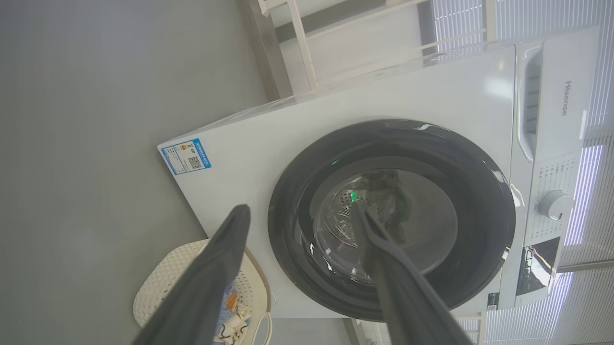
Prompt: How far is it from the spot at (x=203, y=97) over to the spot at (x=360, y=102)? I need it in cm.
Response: 54.7cm

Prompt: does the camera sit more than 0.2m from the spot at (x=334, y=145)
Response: yes

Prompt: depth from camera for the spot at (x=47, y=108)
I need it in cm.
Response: 34.8cm

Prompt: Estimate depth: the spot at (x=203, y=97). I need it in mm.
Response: 729mm

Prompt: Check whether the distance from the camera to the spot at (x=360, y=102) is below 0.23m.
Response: no

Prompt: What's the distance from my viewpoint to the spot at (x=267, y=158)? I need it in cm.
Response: 48.0cm

